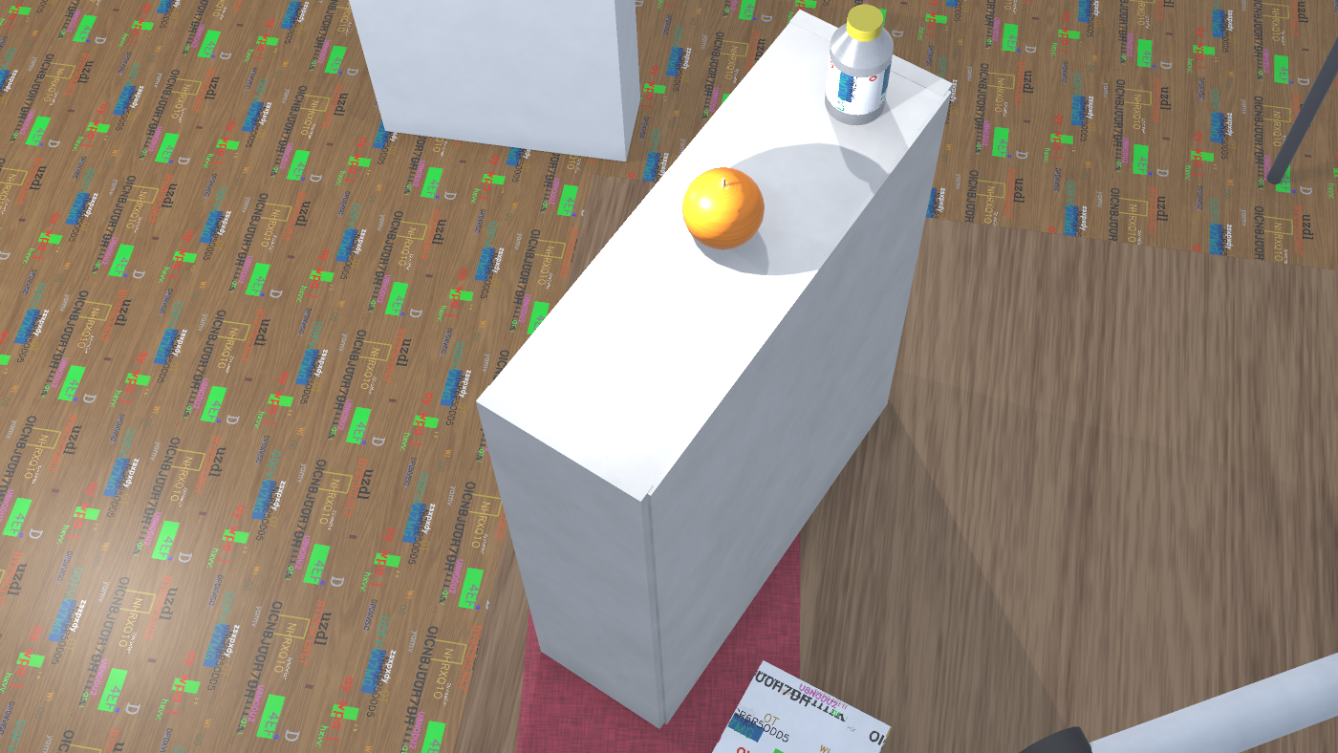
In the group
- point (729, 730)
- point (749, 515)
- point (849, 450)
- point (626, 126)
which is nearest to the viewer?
point (749, 515)

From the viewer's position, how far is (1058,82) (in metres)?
3.223

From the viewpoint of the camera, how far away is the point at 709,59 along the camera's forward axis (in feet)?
10.728

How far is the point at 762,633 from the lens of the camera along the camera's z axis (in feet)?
6.025

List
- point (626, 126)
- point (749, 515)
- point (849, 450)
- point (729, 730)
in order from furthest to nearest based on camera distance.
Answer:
point (626, 126)
point (849, 450)
point (729, 730)
point (749, 515)

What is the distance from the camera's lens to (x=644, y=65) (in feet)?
10.716

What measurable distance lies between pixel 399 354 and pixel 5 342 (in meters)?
0.732

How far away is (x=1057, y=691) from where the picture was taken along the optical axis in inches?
70.73

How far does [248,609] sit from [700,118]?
1281 mm

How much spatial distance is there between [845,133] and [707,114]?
1.789 meters

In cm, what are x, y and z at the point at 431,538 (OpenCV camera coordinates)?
(-40.7, 27.7, 276.3)

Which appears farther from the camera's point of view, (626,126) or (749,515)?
(626,126)

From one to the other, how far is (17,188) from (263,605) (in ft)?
3.442

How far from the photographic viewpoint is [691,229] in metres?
1.353

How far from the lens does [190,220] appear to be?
310.1cm

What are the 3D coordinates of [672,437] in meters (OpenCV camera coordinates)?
(0.003, 0.049, 1.294)

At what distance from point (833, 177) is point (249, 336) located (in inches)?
71.09

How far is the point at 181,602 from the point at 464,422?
56.8 centimetres

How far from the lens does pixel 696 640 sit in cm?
169.7

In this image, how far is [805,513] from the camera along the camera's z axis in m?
1.871

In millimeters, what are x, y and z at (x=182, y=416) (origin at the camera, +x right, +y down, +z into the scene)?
(-872, 71, 2890)

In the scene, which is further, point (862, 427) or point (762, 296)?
point (862, 427)

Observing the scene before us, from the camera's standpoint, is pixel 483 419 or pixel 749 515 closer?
pixel 483 419
